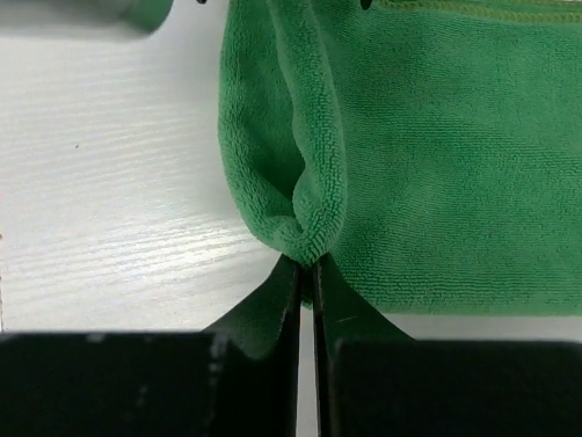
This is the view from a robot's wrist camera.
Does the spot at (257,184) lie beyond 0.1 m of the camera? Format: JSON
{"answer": true}

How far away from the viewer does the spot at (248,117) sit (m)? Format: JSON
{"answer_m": 0.186}

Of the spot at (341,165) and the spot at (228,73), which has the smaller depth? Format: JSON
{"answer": "spot at (341,165)"}

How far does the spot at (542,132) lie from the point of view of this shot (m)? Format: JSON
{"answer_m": 0.200}

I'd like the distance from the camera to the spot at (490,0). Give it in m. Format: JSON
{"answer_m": 0.211}

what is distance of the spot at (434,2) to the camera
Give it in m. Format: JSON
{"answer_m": 0.209}

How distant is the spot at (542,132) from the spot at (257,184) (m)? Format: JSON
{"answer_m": 0.134}

